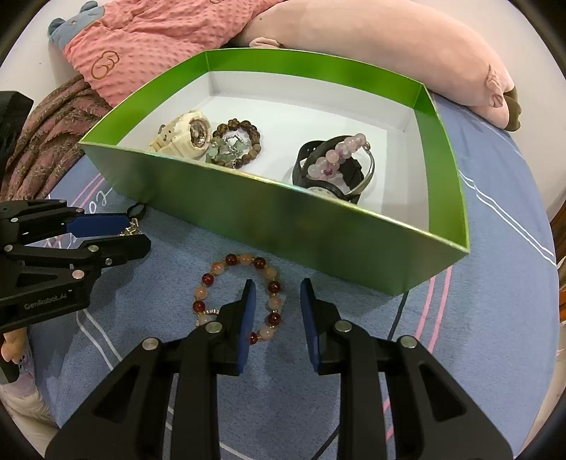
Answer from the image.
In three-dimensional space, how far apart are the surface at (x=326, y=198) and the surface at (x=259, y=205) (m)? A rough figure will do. The estimated distance from the surface at (x=259, y=205) to the surface at (x=326, y=198) is 0.03 m.
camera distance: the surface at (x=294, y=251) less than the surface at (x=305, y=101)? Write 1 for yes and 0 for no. 1
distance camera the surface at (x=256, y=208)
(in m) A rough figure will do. The distance from the camera to the surface at (x=256, y=208) is 0.10 m.
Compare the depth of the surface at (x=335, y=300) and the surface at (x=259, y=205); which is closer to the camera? The nearer to the camera, of the surface at (x=335, y=300) and the surface at (x=259, y=205), is the surface at (x=259, y=205).
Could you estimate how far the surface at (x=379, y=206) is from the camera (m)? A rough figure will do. The surface at (x=379, y=206) lies at roughly 0.16 m from the camera.
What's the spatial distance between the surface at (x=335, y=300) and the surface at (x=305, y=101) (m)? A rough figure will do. Taking depth into account, the surface at (x=335, y=300) and the surface at (x=305, y=101) are 0.23 m apart.
